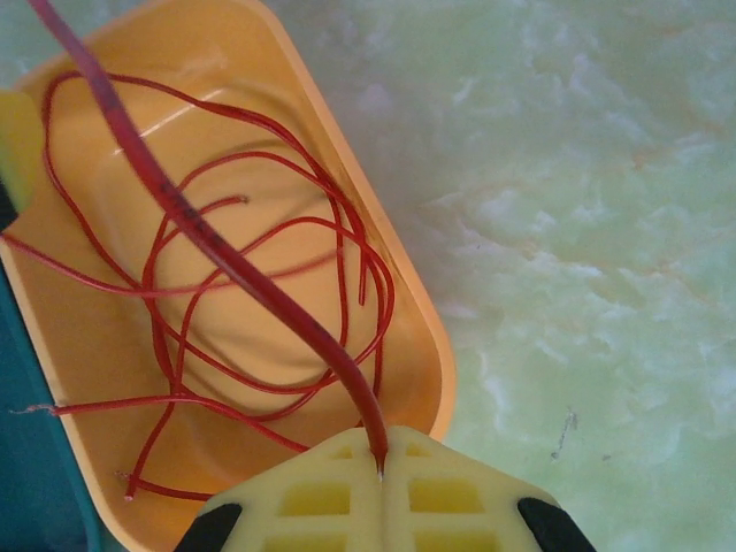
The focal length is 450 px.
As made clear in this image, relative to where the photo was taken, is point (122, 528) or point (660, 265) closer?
point (122, 528)

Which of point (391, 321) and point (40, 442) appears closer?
point (391, 321)

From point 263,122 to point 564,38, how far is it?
0.567 ft

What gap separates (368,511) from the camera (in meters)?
0.06

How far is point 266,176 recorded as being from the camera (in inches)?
10.09

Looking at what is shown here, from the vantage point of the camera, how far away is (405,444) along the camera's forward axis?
82 mm

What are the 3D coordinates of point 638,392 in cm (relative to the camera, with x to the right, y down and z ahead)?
(13.5, 5.8, 22.4)

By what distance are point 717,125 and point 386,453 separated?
0.852 ft

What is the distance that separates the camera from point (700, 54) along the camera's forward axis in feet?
0.78

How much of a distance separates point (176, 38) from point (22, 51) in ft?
0.51

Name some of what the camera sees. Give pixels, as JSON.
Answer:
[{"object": "red cable", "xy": [236, 267]}, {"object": "orange tray", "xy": [414, 345]}]

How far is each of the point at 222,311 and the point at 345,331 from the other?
0.07 meters

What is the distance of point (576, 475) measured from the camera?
0.22 meters

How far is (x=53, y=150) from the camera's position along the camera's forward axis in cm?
23.9

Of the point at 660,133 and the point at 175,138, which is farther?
the point at 175,138

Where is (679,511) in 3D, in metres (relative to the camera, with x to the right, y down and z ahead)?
(0.150, 0.114, 0.216)

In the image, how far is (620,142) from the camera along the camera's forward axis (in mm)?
237

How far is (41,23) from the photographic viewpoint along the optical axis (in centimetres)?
29.4
